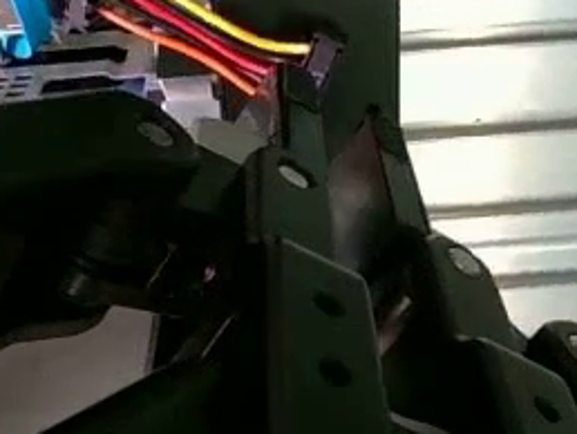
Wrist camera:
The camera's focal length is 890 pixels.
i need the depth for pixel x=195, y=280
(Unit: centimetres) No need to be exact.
about 12cm

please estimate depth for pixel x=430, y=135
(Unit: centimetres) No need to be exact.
about 38cm

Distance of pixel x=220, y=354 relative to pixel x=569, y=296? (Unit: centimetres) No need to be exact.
about 36cm

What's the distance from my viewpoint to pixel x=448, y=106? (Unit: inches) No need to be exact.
about 15in

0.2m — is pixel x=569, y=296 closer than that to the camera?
no

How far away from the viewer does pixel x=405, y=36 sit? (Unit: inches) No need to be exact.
about 14in

